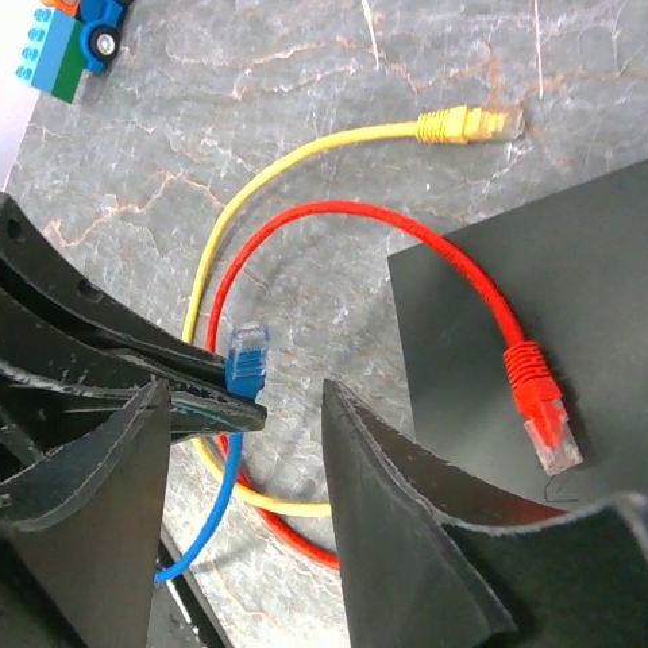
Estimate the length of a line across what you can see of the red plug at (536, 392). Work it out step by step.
Real size ≈ 4.2 cm
Opposite edges: (520, 344), (562, 470)
Apparent size = √((562 - 520)² + (470 - 344)²) = 133 px
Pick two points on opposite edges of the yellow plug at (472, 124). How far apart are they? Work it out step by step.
Real size ≈ 4.3 cm
Opposite edges: (417, 124), (523, 124)
Apparent size = 523 - 417 = 106 px
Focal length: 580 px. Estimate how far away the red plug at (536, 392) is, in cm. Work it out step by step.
Distance = focal length × real size / apparent size = 580 × 4.2 / 133 = 18.3 cm
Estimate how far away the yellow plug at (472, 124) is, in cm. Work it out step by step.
Distance = focal length × real size / apparent size = 580 × 4.3 / 106 = 23.5 cm
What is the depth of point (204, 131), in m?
0.392
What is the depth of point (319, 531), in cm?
28.5
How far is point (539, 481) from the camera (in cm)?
19.5
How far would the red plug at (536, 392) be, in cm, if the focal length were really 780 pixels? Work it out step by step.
Distance = focal length × real size / apparent size = 780 × 4.2 / 133 = 24.6 cm
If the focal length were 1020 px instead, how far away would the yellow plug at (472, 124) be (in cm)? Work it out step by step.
Distance = focal length × real size / apparent size = 1020 × 4.3 / 106 = 41.4 cm
